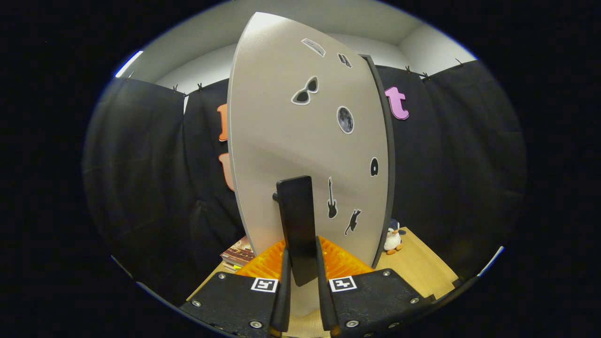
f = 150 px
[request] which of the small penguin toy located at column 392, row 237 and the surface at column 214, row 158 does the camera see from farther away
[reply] surface at column 214, row 158
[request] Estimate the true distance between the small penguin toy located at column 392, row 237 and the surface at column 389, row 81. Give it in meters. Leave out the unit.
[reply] 1.036
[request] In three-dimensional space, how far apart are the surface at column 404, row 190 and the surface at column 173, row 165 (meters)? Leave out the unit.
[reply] 1.427
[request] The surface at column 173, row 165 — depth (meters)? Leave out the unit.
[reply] 0.681
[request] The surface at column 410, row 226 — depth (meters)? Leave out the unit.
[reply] 0.815
